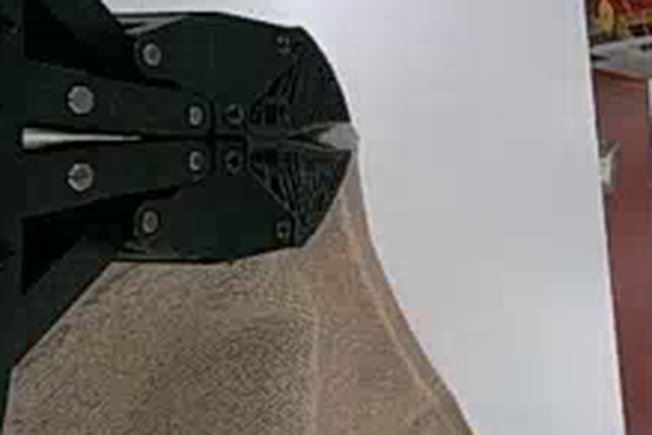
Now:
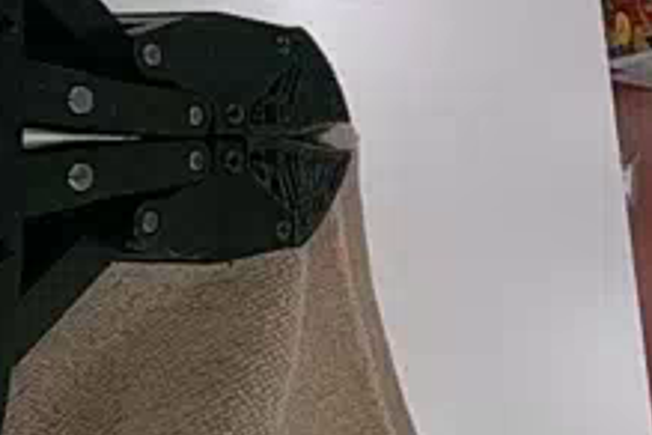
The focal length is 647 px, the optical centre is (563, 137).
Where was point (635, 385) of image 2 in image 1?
[603, 359]
